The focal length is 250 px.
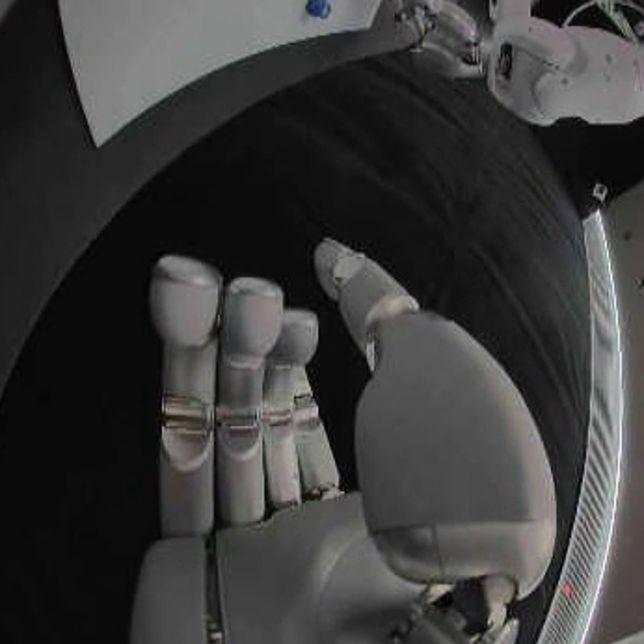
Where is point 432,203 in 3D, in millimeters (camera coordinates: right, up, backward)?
(418, 373, -871)

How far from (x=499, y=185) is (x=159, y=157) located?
159.2cm

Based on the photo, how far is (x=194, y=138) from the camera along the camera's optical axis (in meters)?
0.219

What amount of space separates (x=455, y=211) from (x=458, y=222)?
0.136ft

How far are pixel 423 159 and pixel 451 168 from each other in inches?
7.23

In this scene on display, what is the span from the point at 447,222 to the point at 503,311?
16.27 inches

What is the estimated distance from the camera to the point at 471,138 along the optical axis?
114.5 centimetres

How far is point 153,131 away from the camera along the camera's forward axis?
0.169 metres

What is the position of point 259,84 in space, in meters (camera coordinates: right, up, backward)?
(-0.075, 0.220, -0.240)

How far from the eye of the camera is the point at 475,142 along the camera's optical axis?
45.31 inches

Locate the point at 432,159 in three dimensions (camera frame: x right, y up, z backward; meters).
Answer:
(0.463, 0.575, -0.937)

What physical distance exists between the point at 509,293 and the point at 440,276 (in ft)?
1.586

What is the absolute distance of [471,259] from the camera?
89.9 centimetres

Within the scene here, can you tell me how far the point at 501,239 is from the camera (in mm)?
1028

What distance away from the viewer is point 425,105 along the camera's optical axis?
103.6 cm

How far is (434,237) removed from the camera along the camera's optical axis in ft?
2.742

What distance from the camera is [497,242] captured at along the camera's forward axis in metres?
1.006
